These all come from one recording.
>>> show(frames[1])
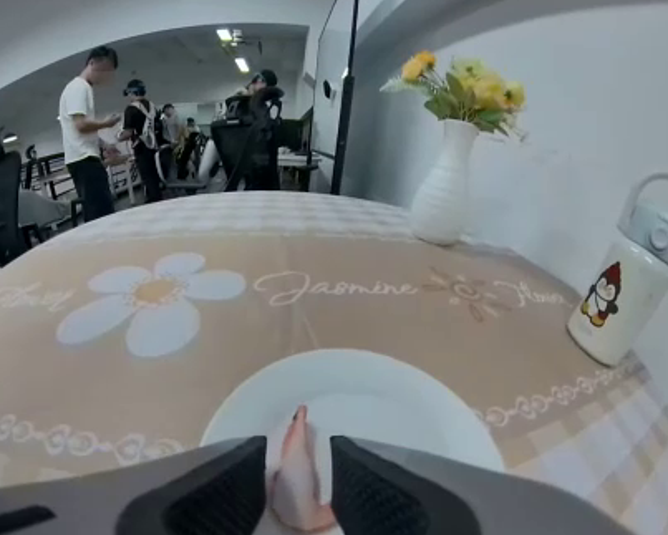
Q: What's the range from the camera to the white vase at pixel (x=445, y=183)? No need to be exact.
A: 41 cm
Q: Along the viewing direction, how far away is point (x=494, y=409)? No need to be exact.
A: 15 cm
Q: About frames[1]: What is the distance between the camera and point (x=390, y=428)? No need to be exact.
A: 13 cm
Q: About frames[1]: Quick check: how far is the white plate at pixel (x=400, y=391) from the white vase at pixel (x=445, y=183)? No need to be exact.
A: 38 cm
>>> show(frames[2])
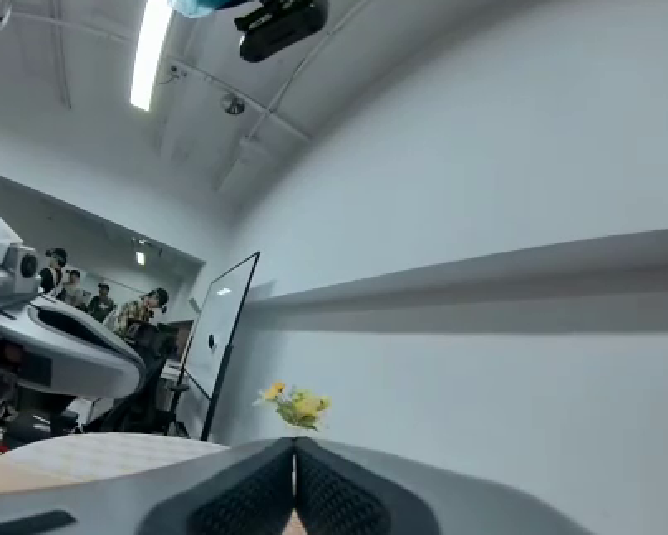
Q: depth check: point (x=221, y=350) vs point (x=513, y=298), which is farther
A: Point (x=221, y=350)
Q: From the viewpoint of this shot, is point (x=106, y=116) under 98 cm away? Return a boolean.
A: False
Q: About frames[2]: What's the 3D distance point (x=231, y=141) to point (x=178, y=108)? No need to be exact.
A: 70 cm
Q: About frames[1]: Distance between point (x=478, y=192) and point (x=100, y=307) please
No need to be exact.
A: 89 cm
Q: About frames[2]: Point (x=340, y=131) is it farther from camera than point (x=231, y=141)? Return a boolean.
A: False
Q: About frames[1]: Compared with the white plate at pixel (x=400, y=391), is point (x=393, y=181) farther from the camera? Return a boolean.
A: True
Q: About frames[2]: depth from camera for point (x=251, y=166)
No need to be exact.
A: 286 cm
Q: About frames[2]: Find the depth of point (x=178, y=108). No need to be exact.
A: 225 cm
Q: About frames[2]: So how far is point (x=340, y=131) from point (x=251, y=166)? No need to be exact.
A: 150 cm
